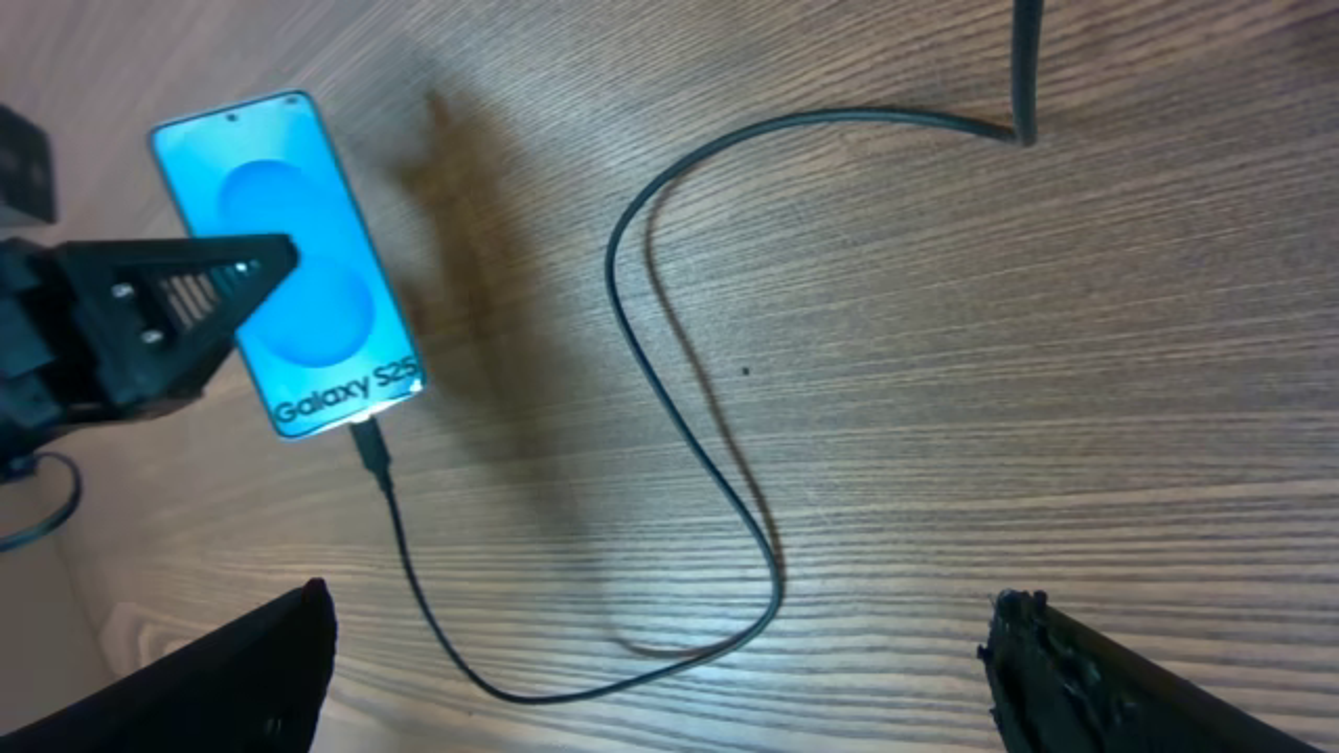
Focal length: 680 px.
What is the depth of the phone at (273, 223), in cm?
28.9
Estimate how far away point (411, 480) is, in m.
0.40
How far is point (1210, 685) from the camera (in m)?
0.21
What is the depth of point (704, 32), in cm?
24.5
